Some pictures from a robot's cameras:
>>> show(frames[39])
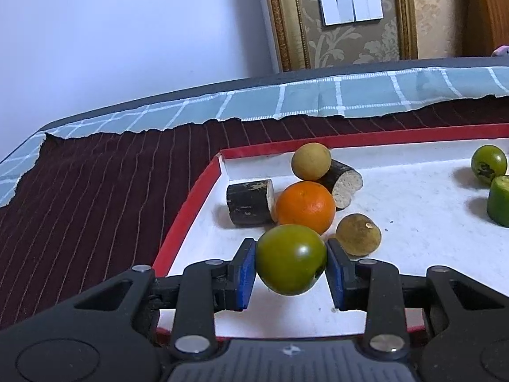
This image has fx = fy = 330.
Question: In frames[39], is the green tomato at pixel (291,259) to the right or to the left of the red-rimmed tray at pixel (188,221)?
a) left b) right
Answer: b)

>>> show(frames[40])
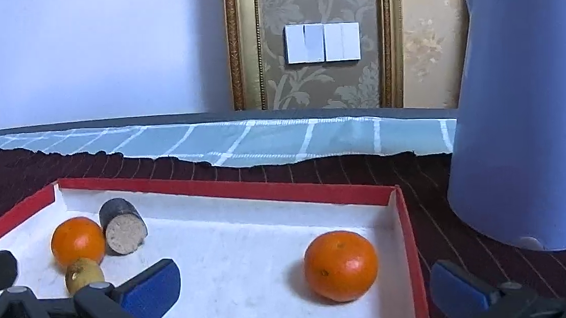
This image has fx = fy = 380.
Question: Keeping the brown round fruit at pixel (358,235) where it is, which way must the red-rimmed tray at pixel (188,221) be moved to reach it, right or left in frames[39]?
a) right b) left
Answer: a)

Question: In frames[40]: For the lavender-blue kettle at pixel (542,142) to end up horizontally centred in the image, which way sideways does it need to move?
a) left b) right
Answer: a)

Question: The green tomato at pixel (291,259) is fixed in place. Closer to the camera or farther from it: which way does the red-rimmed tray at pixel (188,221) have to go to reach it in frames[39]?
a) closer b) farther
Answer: a)

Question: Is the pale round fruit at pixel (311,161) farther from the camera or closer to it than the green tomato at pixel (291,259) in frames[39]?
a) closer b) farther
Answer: b)

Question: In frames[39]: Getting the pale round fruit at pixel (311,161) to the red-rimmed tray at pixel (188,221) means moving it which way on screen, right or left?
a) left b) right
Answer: a)

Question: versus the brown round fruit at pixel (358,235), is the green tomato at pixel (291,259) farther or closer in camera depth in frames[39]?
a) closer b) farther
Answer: a)

